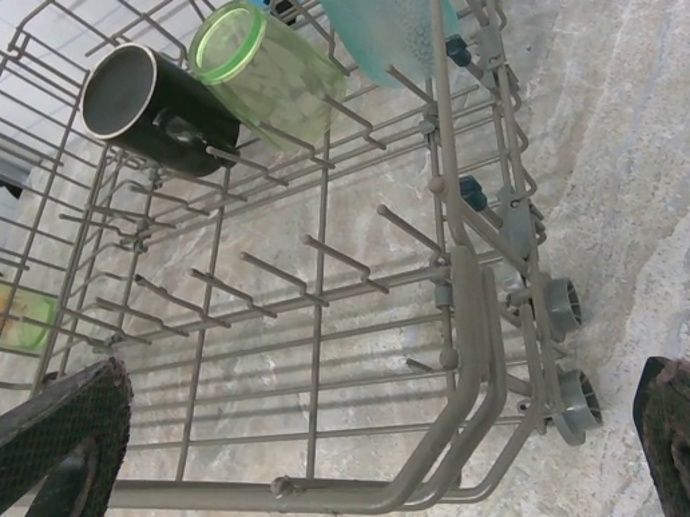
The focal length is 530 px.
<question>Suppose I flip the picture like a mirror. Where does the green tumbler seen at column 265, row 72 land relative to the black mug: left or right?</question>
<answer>Left.</answer>
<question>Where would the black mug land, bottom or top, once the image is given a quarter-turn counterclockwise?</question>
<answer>Bottom.</answer>
